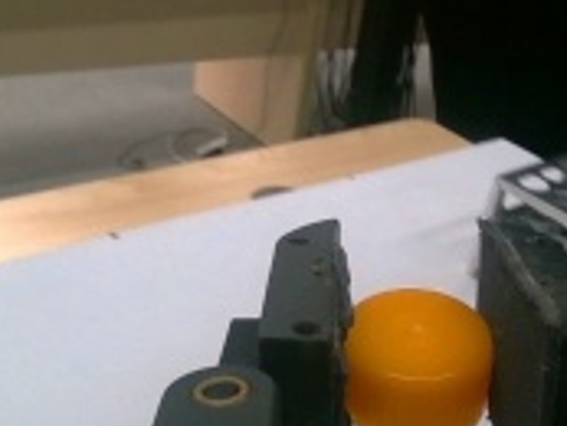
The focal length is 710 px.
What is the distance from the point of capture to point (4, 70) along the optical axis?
1.536m

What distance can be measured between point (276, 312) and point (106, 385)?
0.282 metres

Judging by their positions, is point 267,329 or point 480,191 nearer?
point 267,329

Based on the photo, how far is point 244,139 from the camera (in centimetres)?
225.4

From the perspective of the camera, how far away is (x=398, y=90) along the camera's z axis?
5.390 feet

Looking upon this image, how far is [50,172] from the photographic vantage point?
1940 mm

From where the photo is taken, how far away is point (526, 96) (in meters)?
1.367

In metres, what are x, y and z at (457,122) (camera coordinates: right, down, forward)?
(0.387, -0.198, 1.571)

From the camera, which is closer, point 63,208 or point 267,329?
point 267,329

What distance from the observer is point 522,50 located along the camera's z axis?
1349 millimetres

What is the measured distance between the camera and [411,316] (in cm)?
10.0

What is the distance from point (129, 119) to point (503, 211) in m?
1.972

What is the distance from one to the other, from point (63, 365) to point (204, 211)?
0.673 ft

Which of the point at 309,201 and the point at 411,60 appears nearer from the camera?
the point at 309,201

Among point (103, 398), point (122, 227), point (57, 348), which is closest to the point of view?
point (103, 398)

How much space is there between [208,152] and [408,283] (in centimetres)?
173.2

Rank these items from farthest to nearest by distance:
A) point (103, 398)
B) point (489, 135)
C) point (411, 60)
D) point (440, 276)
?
1. point (411, 60)
2. point (489, 135)
3. point (440, 276)
4. point (103, 398)

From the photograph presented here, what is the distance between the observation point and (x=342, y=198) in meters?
0.536

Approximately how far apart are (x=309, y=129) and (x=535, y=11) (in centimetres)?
81.1

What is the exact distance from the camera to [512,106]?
1403 mm

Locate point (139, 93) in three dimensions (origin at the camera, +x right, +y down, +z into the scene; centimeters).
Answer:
(-47.8, -39.7, 247.7)

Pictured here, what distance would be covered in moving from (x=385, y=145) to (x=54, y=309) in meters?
0.384

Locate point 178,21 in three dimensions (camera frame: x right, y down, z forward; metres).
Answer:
(-0.234, -0.434, 1.688)
